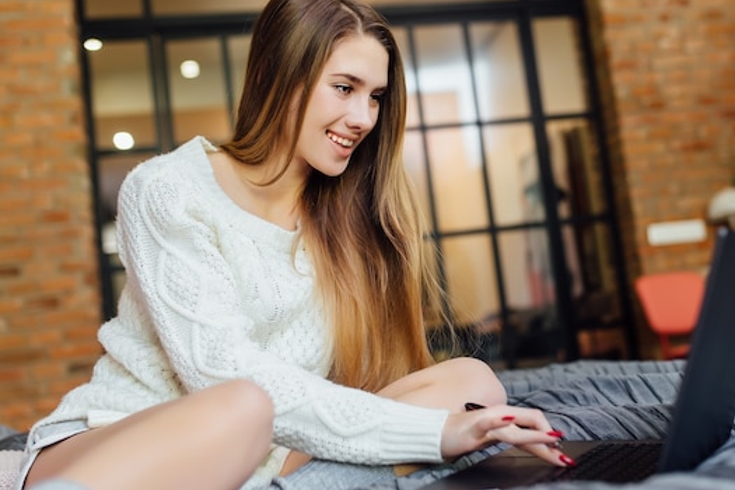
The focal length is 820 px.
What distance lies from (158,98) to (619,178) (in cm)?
249

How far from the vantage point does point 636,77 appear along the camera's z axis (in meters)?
4.38

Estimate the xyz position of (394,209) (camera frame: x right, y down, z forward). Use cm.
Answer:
(5, -7, 162)

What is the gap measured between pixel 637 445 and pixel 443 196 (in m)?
3.41

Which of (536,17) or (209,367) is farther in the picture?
(536,17)

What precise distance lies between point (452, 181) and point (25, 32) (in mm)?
2232

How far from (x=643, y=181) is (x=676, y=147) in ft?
0.91

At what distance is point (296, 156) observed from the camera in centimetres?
150

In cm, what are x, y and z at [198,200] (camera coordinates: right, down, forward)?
(-27, -7, 130)

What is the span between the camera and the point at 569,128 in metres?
4.58

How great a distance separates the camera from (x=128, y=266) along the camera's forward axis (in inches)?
51.4

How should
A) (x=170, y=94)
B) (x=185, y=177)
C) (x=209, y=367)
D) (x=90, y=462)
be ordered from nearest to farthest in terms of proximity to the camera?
(x=90, y=462), (x=209, y=367), (x=185, y=177), (x=170, y=94)

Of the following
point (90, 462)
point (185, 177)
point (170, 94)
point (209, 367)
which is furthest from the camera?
point (170, 94)

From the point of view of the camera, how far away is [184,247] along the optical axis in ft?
4.07

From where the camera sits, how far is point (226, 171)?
1.44m

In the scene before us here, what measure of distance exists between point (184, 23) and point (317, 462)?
3.58m

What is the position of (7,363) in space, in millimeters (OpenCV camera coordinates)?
(-1591, 523, 3682)

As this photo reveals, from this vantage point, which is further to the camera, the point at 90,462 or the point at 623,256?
the point at 623,256

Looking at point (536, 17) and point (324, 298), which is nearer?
point (324, 298)

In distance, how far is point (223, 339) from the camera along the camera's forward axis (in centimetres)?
113

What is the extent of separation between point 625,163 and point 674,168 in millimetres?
273

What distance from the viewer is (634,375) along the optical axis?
167cm

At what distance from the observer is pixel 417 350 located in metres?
1.58
